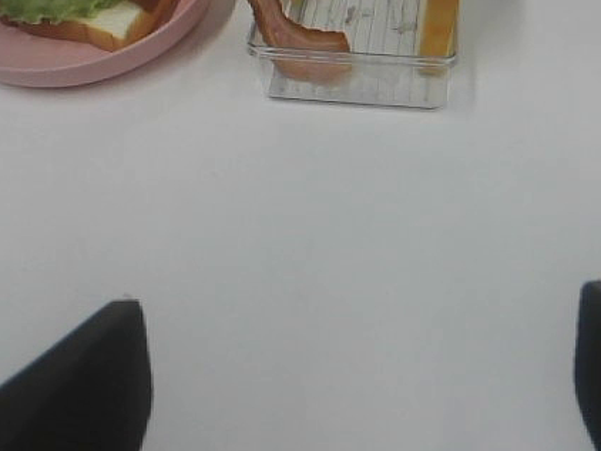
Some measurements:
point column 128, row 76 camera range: 50 centimeters
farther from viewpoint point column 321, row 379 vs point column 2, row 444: point column 321, row 379
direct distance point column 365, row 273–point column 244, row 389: 9 centimeters
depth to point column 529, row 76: 47 centimeters
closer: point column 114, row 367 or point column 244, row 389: point column 114, row 367
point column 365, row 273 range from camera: 39 centimeters
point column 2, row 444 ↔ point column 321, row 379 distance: 29 centimeters
